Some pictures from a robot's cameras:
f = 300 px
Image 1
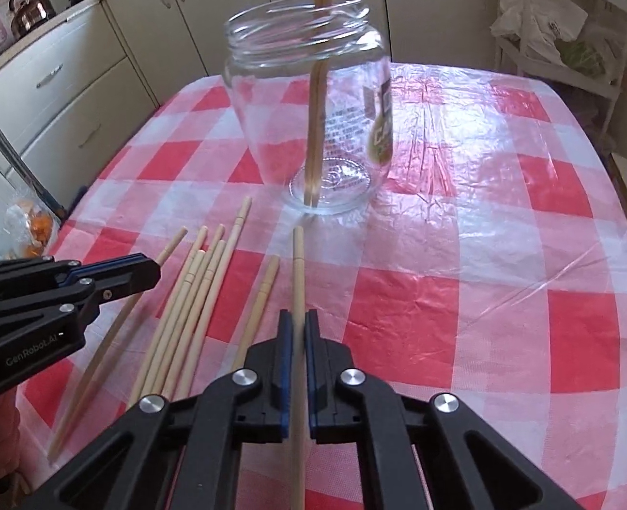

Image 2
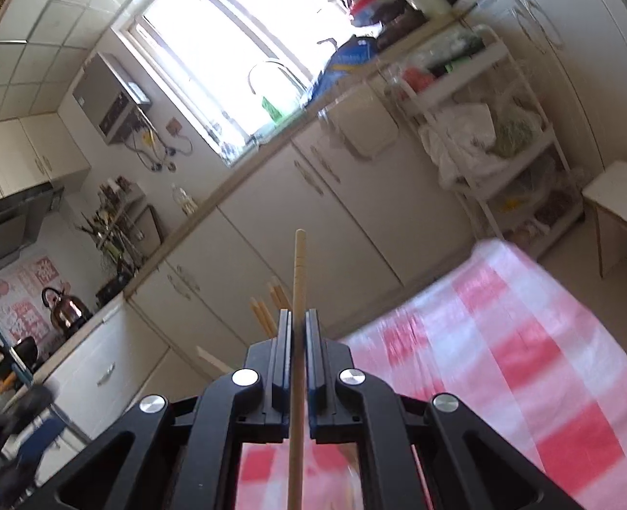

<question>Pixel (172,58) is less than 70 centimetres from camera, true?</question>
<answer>No.</answer>
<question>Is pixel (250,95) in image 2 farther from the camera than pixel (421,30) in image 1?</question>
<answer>Yes.</answer>
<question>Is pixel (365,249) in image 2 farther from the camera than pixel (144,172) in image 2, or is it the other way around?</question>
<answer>Pixel (144,172) in image 2.</answer>
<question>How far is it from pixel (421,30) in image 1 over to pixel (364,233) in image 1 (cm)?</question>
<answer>82.9 centimetres.</answer>
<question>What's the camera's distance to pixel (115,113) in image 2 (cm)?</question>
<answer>128.2 centimetres.</answer>
